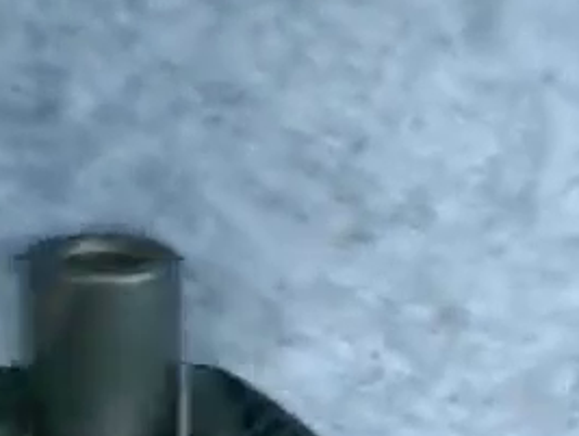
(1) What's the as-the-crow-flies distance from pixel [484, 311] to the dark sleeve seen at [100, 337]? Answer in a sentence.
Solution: The distance of pixel [484, 311] from the dark sleeve seen at [100, 337] is about 4.9 centimeters.
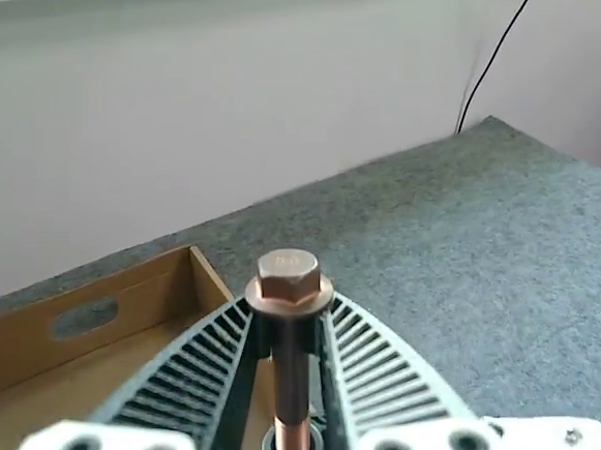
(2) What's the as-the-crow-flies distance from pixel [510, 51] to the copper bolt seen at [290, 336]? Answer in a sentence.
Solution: The distance of pixel [510, 51] from the copper bolt seen at [290, 336] is about 63.9 centimeters.
